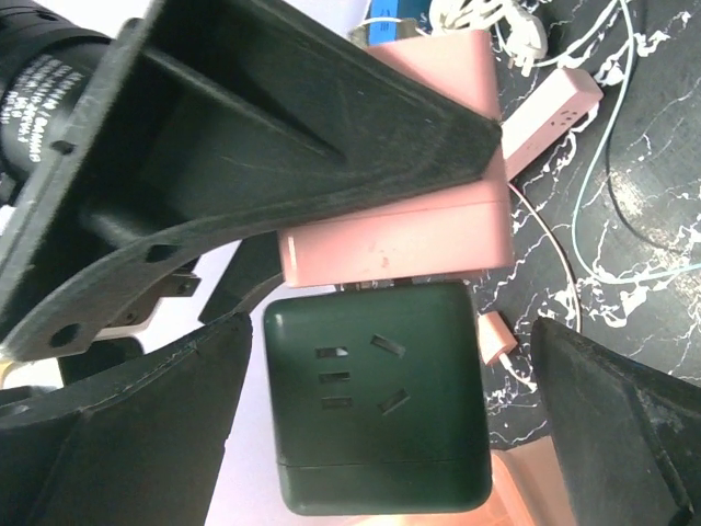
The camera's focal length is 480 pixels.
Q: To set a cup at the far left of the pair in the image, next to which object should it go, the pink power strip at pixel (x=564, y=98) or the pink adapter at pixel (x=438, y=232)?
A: the pink adapter
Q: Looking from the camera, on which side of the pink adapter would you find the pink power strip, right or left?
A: right
